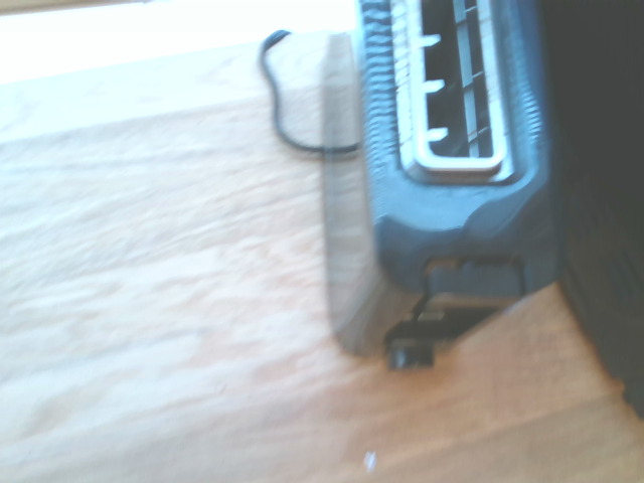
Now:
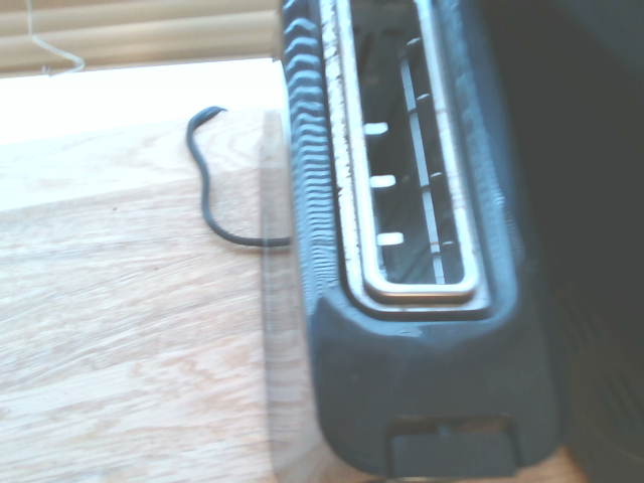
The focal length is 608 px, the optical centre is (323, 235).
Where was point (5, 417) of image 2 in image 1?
[120, 288]
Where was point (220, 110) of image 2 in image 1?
[287, 33]
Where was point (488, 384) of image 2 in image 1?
[508, 235]
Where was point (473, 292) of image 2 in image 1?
[499, 166]
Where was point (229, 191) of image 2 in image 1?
[295, 106]
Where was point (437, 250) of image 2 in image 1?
[473, 138]
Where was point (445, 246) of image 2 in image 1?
[480, 133]
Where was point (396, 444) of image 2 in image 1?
[434, 275]
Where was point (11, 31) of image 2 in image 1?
out of view
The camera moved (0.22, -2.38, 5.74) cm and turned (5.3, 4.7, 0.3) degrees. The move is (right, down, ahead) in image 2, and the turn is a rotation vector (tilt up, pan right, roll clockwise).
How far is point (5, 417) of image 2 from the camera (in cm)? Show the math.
Same point in image 1: (120, 288)
Lens distortion: small
Without the rotation = (120, 288) rotated by (-5.3, -4.7, -0.3) degrees = (60, 349)
Shift in y = 349 - 417 = -68 px
Pixels from centre = 349 - 235 = 114 px
Depth = (focal length * move down - pixels from centre * move ahead) / shift = (608 * (-2.38) - 114 * 5.74) / (-68) = (-1447.04 - 654.36) / (-68) = -2101.4 / (-68) = 30.9 cm
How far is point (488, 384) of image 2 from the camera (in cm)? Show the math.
Same point in image 1: (508, 235)
Lens distortion: small
Without the rotation = (508, 235) rotated by (-5.3, -4.7, -0.3) degrees = (455, 290)
Shift in y = 290 - 384 = -94 px
Pixels from centre = 290 - 235 = 55 px
Depth = (focal length * move down - pixels from centre * move ahead) / shift = (608 * (-2.38) - 55 * 5.74) / (-94) = (-1447.04 - 315.7) / (-94) = -1762.74 / (-94) = 18.8 cm
